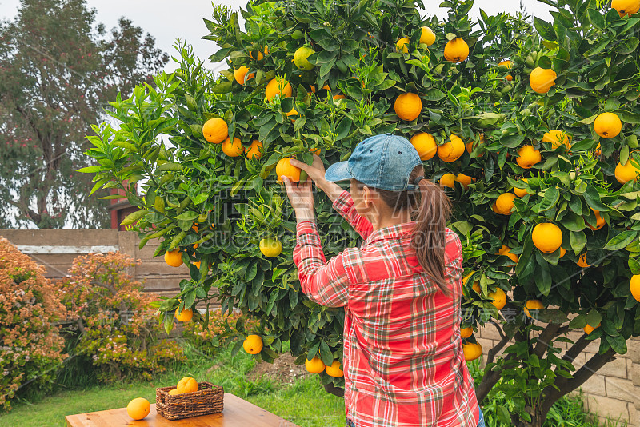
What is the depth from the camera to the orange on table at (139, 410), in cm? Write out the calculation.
Edge pixels: (126, 408), (150, 408)
True size across the view ≈ 13.6 cm
Size in the image = 150 - 126 = 24 px
Focal length ≈ 490 px
Depth = focal length × true size / size in the image = 490 × 13.6 / 24 = 277.7 cm
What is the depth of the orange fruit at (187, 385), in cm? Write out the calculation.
Edge pixels: (176, 385), (198, 385)
True size across the view ≈ 12.8 cm
Size in the image = 198 - 176 = 22 px
Depth = focal length × true size / size in the image = 490 × 12.8 / 22 = 285.1 cm
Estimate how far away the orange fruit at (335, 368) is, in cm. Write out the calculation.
Edge pixels: (325, 369), (342, 369)
True size across the view ≈ 7.2 cm
Size in the image = 342 - 325 = 17 px
Depth = focal length × true size / size in the image = 490 × 7.2 / 17 = 207.5 cm
